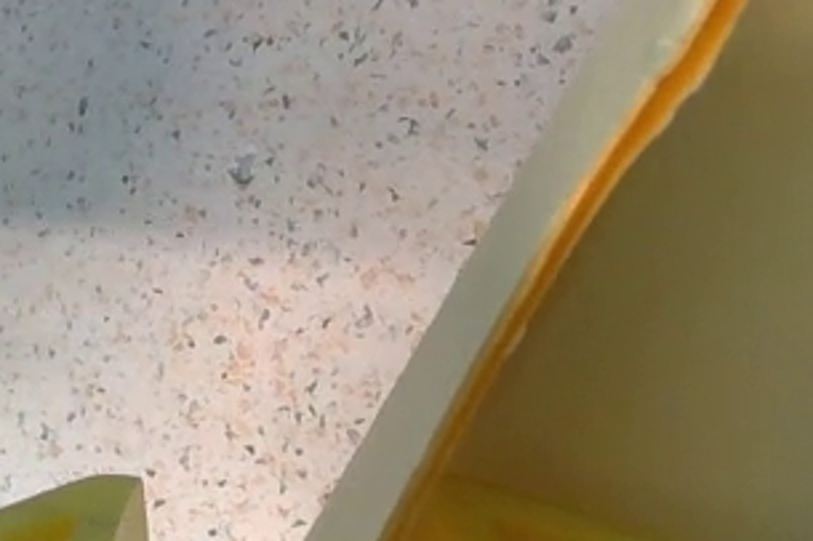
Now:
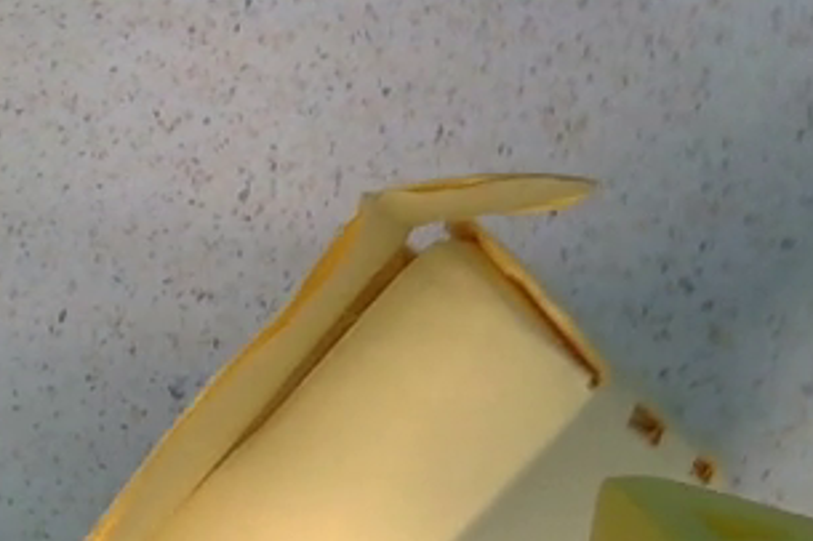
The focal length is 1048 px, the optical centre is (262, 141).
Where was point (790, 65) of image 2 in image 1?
out of view
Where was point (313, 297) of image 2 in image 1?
moved
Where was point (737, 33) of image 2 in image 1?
out of view
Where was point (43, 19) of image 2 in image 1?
out of view
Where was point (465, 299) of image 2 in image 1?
moved
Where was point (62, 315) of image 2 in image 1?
[82, 106]
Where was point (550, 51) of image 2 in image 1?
out of view
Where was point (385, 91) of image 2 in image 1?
out of view
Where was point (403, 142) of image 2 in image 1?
out of view
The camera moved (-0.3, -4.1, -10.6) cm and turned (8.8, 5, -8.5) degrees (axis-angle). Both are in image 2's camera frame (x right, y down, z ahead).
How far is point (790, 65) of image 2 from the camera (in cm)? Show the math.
In image 1: out of view, so can't triangulate
Depth: about 30.0 cm
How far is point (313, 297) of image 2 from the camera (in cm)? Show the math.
In image 1: it moved, so can't triangulate
Depth: about 16.1 cm
